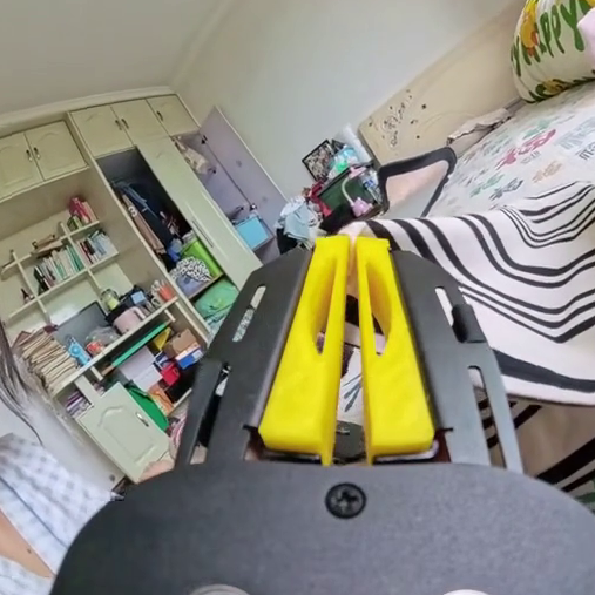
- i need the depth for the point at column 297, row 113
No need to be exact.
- 255 cm or so.
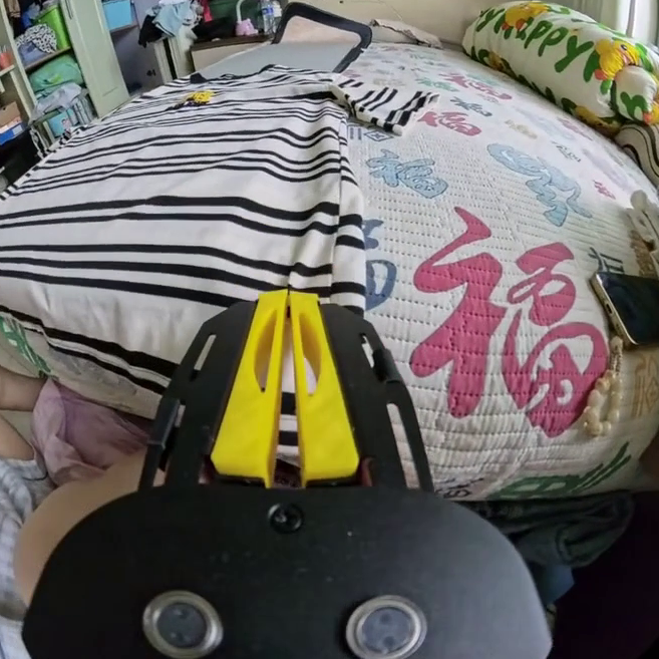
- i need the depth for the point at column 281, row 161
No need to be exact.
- 25 cm or so.
